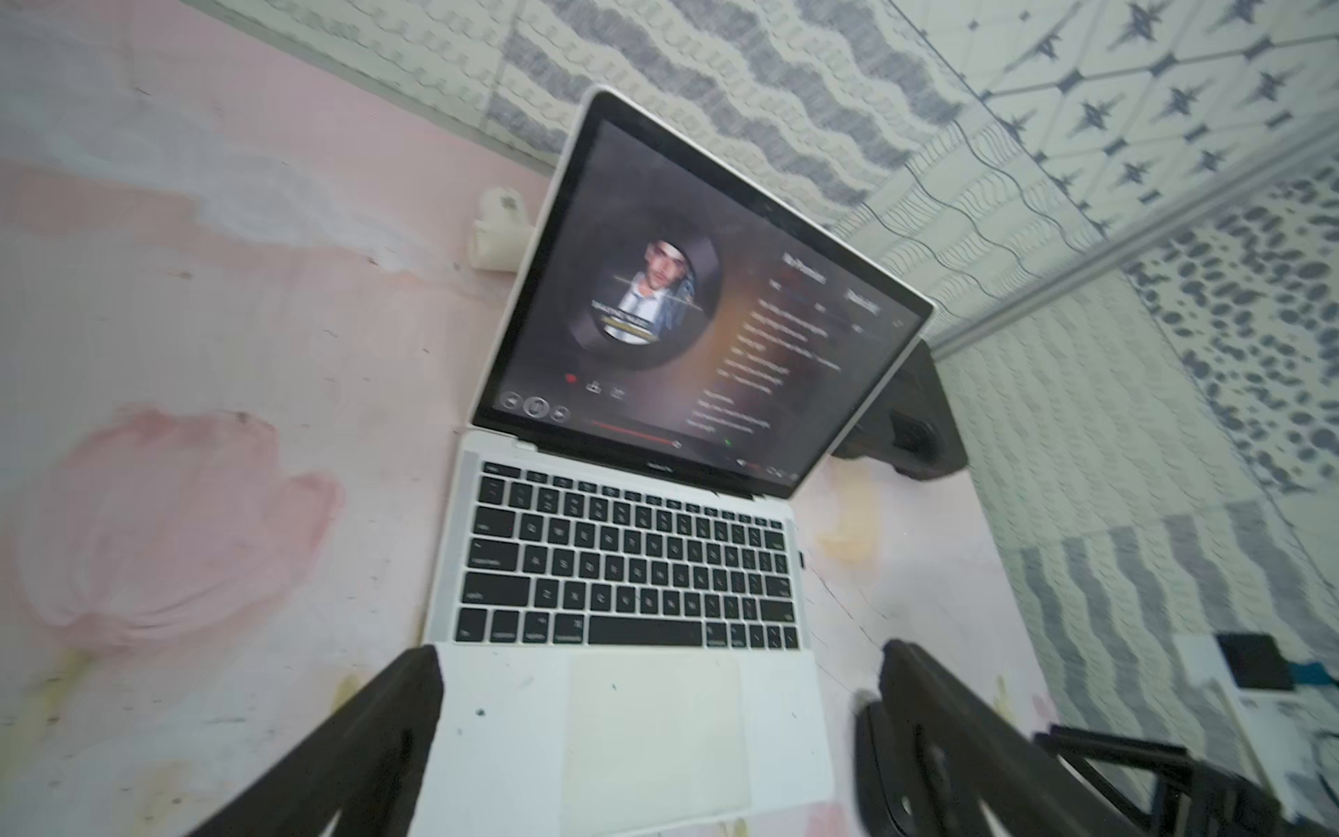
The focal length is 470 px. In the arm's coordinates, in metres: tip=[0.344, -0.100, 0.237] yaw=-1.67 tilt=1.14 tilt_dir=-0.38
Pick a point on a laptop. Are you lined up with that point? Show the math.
Laptop: at (704, 338)
Going straight down, the gripper lands at: (449, 716)
Gap right in the image ≈ 0.095 m
Gap up in the image ≈ 0.205 m
Image right, in the arm's axes = (cos(yaw), sin(yaw)) = (cos(-1.67), sin(-1.67)) = (-0.099, -0.995)
Image up, in the arm's axes = (-sin(yaw), cos(yaw)) = (0.995, -0.099)
Move = gap right · image right + gap up · image up = 0.095 · (-0.099, -0.995) + 0.205 · (0.995, -0.099) = (0.195, -0.115) m
New position = tip + move = (0.344, -0.100) + (0.195, -0.115) = (0.539, -0.215) m
Length of the move = √(0.195² + (-0.115)²) = 0.226 m
Lined up (within 0.02 m)? 0.226 ≥ 0.02, so no
